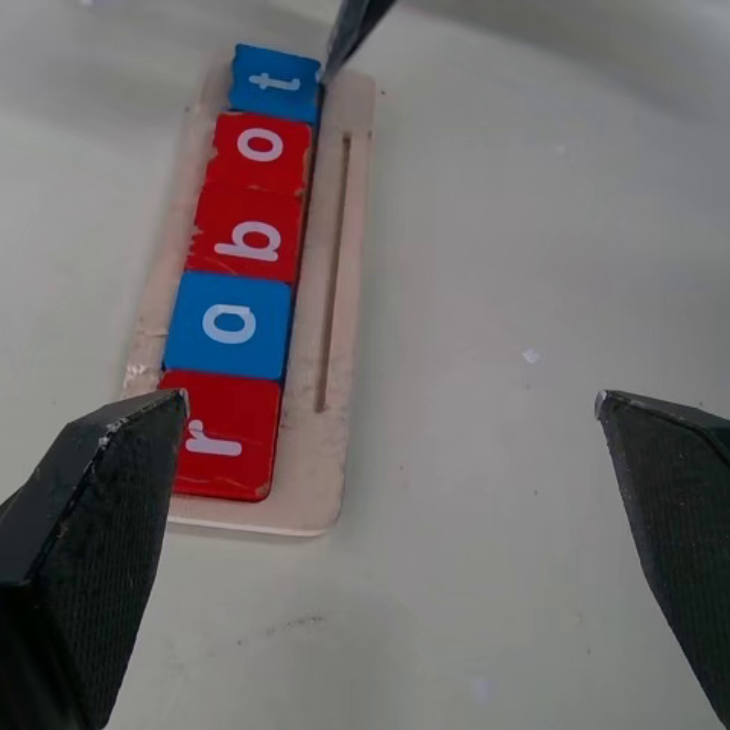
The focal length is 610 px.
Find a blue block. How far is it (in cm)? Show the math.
Location: (228, 326)
Edge pixels: (173, 319), (288, 331)
Size in the image = sqrt((288 - 173)**2 + (331 - 319)**2) = 116 px
Real size ~ 3.0 cm
Distance from the camera = focal length * real size / size in the image = 610 * 3.0 / 116 = 15.8 cm
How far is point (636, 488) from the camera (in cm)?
8.9
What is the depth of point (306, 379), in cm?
15.8
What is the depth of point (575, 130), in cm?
22.1
